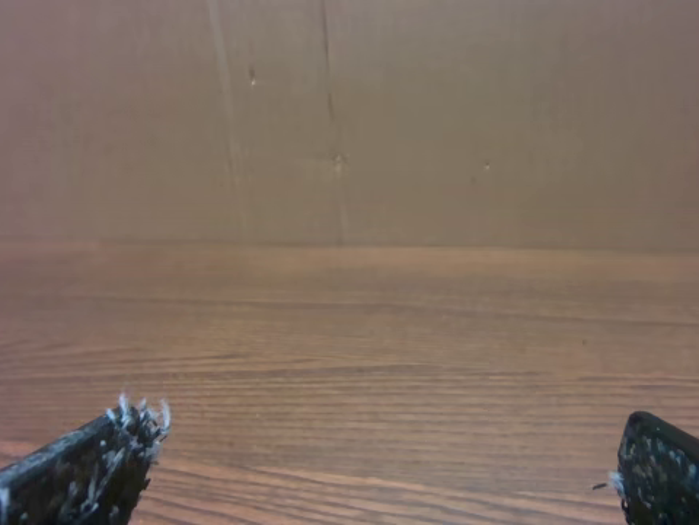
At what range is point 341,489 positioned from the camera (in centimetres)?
30.3

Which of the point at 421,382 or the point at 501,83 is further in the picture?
the point at 501,83

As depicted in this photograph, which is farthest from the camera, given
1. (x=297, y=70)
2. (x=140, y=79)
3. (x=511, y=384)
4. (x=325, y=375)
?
(x=140, y=79)

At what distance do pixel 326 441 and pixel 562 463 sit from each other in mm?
162

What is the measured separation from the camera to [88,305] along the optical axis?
22.20 inches

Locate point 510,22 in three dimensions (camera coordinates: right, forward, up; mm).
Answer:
(178, 503, 264)

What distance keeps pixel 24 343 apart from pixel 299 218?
334 mm

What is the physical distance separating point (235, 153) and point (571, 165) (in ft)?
1.414

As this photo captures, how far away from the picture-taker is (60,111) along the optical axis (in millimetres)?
680

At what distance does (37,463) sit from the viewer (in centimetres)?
7.3

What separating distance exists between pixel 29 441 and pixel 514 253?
0.523 meters

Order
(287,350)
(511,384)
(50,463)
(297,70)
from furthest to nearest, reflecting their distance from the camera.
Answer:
(297,70)
(287,350)
(511,384)
(50,463)

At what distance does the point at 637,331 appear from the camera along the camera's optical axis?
417 millimetres

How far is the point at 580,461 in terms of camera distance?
298 millimetres

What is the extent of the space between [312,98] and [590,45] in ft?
1.070

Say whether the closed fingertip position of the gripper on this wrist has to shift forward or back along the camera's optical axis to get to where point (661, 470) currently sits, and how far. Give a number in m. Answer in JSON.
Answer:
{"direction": "back", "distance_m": 0.018}

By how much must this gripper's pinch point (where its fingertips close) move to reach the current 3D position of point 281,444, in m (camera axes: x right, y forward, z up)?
(-0.056, 0.248, -0.095)

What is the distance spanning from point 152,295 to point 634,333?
51.8 centimetres

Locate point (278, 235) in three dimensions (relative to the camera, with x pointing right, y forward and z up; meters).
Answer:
(-0.097, 0.680, 0.038)

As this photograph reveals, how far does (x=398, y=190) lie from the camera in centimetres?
61.2

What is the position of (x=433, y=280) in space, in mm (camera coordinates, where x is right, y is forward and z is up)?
(99, 546, -21)

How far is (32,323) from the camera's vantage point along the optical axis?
0.536m

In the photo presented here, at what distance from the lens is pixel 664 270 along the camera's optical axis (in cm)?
51.7

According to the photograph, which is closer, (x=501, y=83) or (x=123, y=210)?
(x=501, y=83)

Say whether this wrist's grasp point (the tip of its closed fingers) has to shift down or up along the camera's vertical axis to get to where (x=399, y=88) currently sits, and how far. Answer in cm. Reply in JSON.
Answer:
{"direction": "up", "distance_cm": 24.3}

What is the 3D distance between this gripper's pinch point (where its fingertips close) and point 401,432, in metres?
0.263

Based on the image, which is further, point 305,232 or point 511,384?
point 305,232
